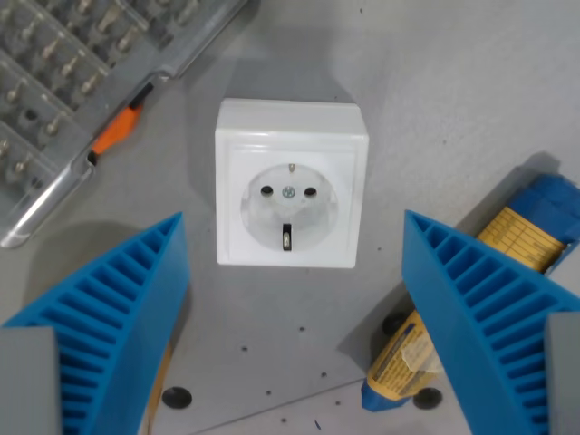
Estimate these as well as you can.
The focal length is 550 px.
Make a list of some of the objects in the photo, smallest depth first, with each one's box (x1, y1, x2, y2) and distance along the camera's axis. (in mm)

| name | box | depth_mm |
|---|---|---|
| clear plastic organizer case | [0, 0, 246, 247] | 226 |
| white power socket | [216, 99, 369, 267] | 232 |
| yellow and blue bottle | [362, 175, 580, 411] | 258 |

